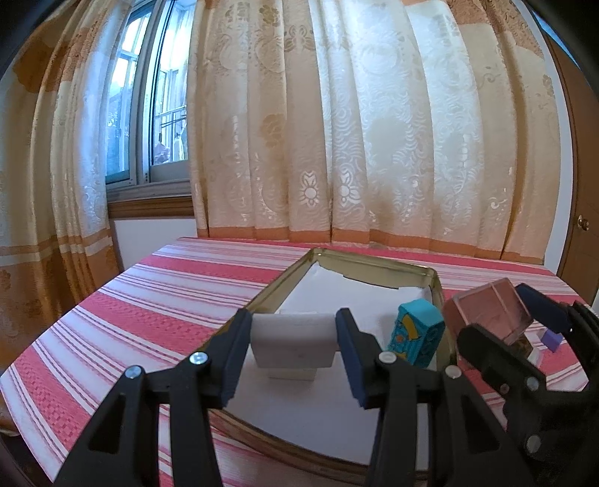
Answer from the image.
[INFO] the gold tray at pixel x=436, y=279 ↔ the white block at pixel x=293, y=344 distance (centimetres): 25
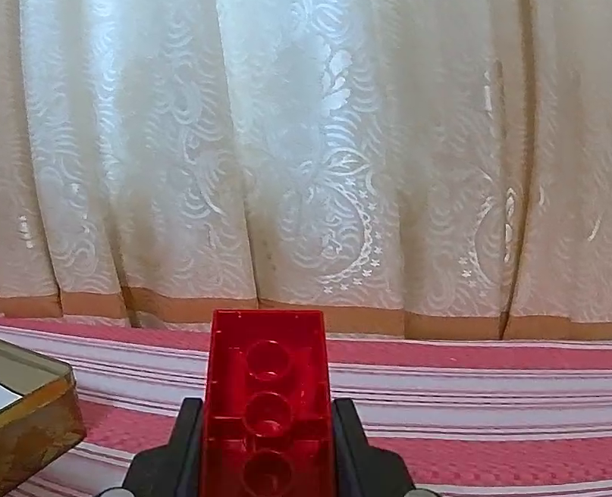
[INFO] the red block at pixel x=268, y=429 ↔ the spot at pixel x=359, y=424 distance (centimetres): 2
